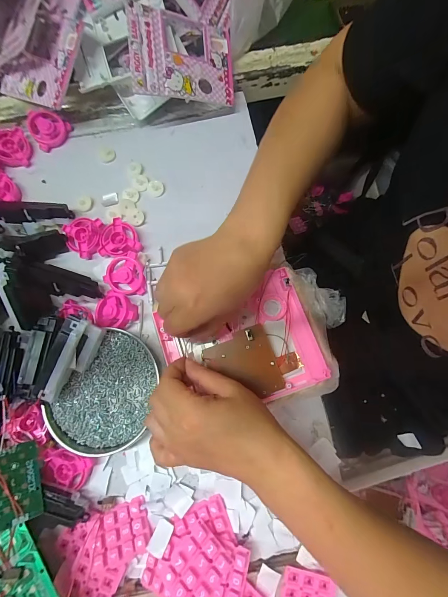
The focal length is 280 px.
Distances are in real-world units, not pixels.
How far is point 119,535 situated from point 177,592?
0.079 m

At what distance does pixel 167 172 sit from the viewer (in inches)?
15.87

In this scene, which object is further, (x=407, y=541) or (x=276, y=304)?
(x=276, y=304)

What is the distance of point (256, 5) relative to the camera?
398 millimetres

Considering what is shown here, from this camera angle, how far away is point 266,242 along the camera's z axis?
0.830 ft

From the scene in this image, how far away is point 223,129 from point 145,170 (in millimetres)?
136

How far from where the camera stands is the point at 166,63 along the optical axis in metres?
0.359

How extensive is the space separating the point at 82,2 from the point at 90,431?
0.549 m

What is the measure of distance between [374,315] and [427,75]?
29.2 centimetres

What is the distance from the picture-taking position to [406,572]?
0.189m

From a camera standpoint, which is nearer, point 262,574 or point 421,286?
point 421,286

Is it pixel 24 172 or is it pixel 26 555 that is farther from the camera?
pixel 24 172

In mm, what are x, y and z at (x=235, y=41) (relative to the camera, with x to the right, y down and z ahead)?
(16, -376, 405)

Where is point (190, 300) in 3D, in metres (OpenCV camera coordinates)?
(-0.028, 0.002, 0.232)

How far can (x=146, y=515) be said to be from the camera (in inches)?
12.04

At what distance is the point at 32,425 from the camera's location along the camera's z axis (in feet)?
1.056

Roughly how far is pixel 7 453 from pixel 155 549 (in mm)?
186

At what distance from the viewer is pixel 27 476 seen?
0.289 metres

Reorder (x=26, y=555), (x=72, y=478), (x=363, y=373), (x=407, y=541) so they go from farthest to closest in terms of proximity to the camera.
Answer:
1. (x=363, y=373)
2. (x=72, y=478)
3. (x=26, y=555)
4. (x=407, y=541)

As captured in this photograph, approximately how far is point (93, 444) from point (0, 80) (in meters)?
0.549

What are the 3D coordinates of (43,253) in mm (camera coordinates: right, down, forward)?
(-244, -61, 376)

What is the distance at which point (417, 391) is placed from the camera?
0.368m

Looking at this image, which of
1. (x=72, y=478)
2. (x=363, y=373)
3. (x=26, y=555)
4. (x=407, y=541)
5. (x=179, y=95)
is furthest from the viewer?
(x=363, y=373)
